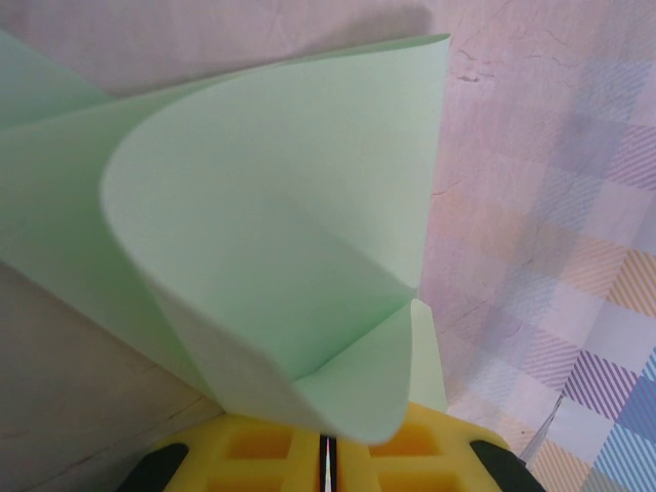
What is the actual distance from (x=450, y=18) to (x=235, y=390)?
0.266ft

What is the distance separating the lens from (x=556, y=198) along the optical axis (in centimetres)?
18.1

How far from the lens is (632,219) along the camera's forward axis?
17.75 inches

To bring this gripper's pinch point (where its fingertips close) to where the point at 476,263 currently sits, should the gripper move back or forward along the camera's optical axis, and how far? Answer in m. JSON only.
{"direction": "forward", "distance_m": 0.046}

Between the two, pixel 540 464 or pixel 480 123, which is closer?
pixel 480 123

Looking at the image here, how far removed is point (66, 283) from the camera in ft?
0.146

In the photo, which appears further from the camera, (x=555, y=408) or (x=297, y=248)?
(x=555, y=408)

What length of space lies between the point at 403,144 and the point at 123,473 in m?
0.073

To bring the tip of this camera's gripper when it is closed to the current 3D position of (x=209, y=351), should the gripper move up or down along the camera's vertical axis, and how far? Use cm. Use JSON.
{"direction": "up", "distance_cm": 1.9}

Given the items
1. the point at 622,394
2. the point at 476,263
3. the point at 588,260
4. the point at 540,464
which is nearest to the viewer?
the point at 476,263

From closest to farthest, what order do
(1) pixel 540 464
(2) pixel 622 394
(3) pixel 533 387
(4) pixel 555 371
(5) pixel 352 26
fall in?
(5) pixel 352 26 → (3) pixel 533 387 → (4) pixel 555 371 → (2) pixel 622 394 → (1) pixel 540 464

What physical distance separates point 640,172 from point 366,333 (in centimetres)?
38.8

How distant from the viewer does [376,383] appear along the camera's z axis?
77mm

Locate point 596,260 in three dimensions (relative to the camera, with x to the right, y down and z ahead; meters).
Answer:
(0.242, 0.012, 0.352)

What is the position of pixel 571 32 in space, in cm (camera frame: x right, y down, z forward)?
(7.8, -6.7, 12.4)

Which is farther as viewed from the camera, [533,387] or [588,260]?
[533,387]

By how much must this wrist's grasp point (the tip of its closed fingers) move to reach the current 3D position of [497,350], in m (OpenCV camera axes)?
(0.090, 0.018, 0.114)

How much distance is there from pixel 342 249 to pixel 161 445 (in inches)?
1.75

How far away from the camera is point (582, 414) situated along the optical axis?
0.636 meters

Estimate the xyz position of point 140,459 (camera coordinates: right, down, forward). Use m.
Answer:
(-0.029, 0.034, 0.063)

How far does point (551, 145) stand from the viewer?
5.93 inches

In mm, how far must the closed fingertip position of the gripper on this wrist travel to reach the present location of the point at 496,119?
86

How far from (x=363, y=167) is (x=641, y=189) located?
453 mm

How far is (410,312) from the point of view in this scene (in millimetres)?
99

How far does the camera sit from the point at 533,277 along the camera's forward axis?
0.205m

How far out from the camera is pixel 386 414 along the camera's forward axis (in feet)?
0.236

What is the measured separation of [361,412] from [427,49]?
0.066m
